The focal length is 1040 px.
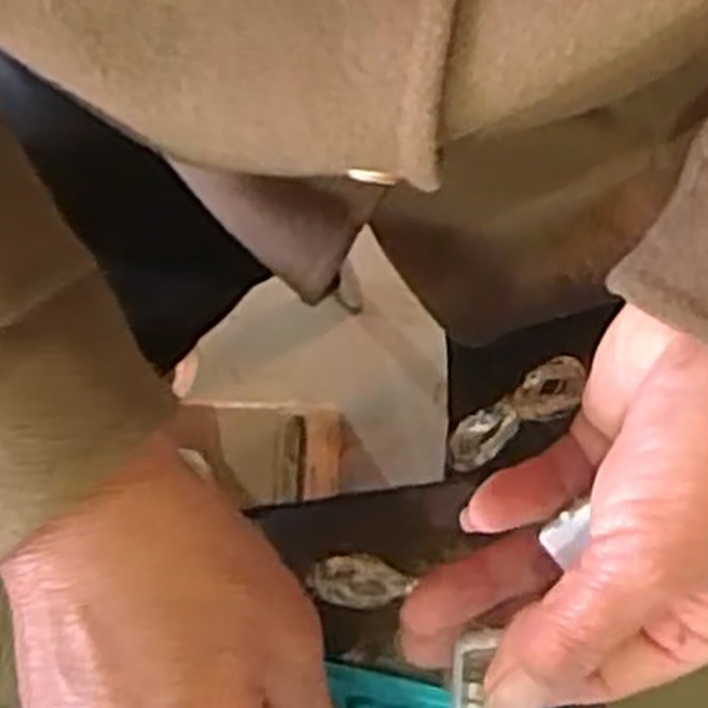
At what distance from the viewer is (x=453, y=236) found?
0.408 metres

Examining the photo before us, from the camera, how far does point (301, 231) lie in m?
0.394

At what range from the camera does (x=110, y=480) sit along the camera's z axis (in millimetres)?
279

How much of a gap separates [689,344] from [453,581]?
91 mm

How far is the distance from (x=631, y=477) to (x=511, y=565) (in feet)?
0.181

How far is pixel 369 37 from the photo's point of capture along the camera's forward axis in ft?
0.728

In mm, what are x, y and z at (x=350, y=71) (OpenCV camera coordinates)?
(-1, -63, 228)

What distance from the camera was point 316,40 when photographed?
0.229 metres

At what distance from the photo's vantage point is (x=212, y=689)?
26.5 cm

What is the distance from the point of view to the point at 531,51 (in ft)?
0.688

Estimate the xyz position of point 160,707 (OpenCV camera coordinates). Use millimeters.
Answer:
(-43, 81, 261)

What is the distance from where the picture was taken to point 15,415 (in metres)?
0.273

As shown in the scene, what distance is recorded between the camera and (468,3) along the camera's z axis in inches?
8.33

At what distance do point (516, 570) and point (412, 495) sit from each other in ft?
0.189

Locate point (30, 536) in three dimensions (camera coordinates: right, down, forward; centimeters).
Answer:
(-7.7, 4.4, 27.5)
